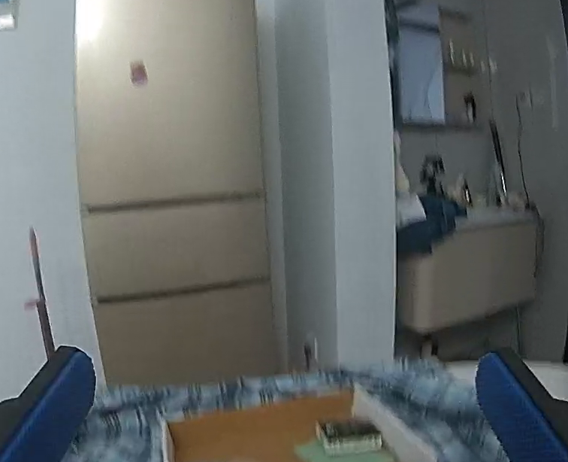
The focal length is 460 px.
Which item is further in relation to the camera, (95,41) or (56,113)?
(56,113)

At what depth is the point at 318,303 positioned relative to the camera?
1.69 metres

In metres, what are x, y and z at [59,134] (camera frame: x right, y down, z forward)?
(-0.829, -0.351, 1.537)

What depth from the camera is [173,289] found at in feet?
4.10

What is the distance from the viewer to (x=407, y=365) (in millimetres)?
638

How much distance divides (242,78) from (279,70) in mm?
594

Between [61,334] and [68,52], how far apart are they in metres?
1.08

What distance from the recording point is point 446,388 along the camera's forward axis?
1.714ft

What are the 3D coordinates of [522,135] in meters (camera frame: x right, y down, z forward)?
(1.205, -0.477, 2.076)

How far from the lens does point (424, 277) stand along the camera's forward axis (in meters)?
1.63

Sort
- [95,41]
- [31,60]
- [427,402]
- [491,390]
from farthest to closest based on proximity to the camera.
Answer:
[31,60], [95,41], [427,402], [491,390]

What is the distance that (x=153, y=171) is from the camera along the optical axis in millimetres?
1191

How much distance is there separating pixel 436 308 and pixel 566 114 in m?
1.13

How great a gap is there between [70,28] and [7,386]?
1428 mm

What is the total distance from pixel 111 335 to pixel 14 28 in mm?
1199

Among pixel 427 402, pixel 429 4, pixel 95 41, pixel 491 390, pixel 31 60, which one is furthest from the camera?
pixel 429 4

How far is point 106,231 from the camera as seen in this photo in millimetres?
1165

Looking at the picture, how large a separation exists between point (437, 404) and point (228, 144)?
0.94 m

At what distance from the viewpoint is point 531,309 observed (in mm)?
2123

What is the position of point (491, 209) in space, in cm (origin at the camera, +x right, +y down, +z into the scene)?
(95.0, -9.3, 196.2)

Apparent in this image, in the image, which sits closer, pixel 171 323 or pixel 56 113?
pixel 171 323

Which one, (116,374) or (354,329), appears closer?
(116,374)

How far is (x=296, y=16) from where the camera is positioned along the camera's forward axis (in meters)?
1.60
